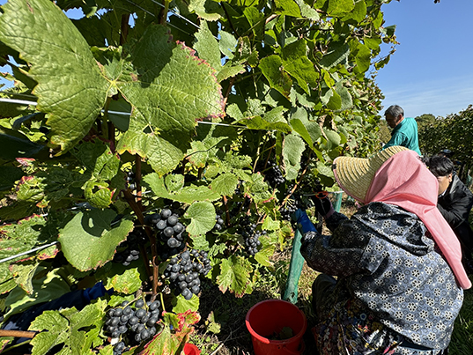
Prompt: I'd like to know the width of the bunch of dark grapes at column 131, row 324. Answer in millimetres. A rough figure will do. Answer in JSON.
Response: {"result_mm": 95}

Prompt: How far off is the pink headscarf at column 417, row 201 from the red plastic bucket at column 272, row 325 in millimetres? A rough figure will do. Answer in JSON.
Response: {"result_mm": 874}

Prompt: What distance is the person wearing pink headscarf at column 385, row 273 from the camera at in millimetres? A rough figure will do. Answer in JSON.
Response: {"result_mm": 948}

